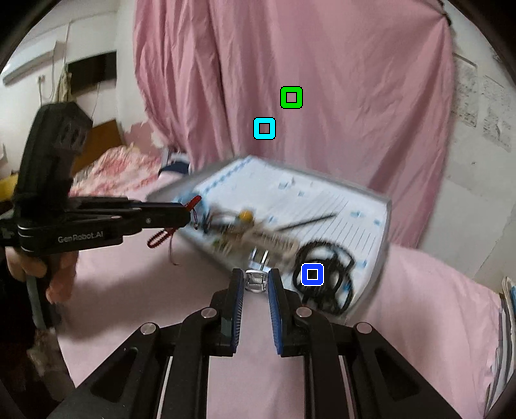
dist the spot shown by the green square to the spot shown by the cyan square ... 19.0 cm.
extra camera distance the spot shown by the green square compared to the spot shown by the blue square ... 48.7 cm.
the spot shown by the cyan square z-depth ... 81.3 cm.
